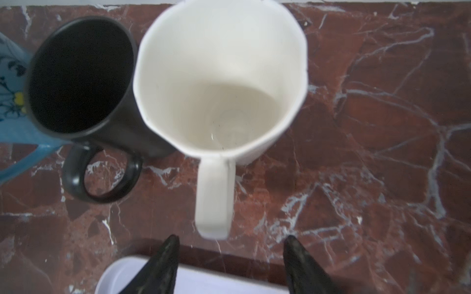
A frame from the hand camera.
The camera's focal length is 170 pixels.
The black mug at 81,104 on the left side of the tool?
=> Yes
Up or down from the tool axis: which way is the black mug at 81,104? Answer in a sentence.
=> To aim directly at the black mug at 81,104, the end effector must shift, in its own frame, up.
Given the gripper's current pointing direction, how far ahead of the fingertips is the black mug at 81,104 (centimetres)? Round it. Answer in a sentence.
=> To be level with the black mug at 81,104, the gripper must still advance 8 cm.
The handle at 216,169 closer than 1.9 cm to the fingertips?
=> No
